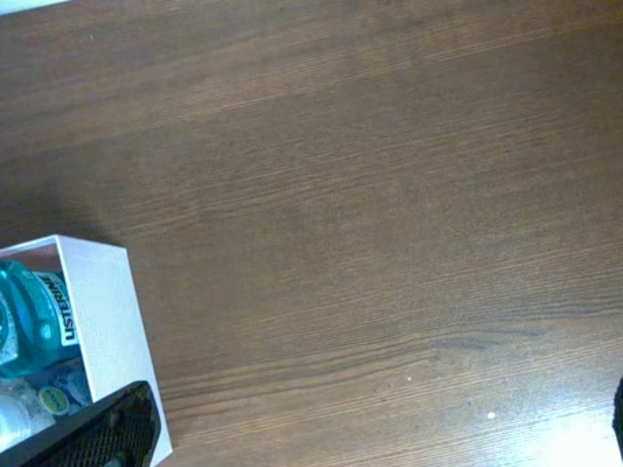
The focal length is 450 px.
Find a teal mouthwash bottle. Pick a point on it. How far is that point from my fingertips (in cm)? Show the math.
Where the fingertips would meet: pixel (369, 406), depth ≈ 9.5 cm
Teal mouthwash bottle: pixel (6, 318), depth ≈ 27.7 cm
Ahead = object depth - fingertip depth = 27.7 - 9.5 = 18.2 cm
Right of the fingertips ≈ -23.0 cm
Down from the fingertips ≈ 1.2 cm
Total distance = √(ahead² + right² + down²) = √(18.2² + (-23.0)² + 1.2²) = 29.4 cm
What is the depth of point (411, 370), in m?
0.398
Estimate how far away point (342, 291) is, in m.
0.406
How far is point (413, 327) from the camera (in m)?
0.402
